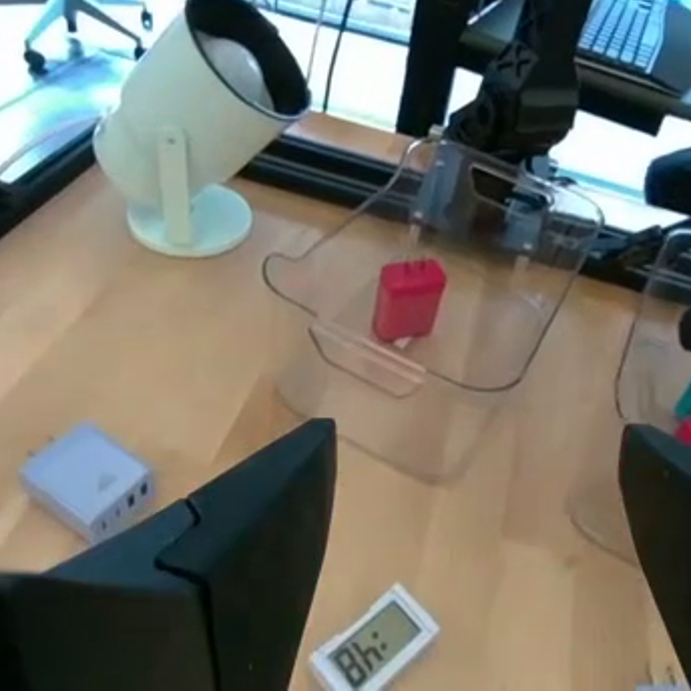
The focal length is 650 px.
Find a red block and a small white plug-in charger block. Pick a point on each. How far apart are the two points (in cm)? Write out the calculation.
Red block: at (412, 280), depth ≈ 48.1 cm
Small white plug-in charger block: at (85, 479), depth ≈ 35.4 cm
Gap across the image ≈ 21.5 cm
Depth gap = 48.1 - 35.4 = 12.7 cm
Straight-line distance = sqrt(gap across the image^2 + depth gap^2) = sqrt(21.5^2 + 12.7^2) = 25.0 cm
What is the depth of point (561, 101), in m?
0.524
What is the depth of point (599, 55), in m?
0.844
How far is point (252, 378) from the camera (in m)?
0.461
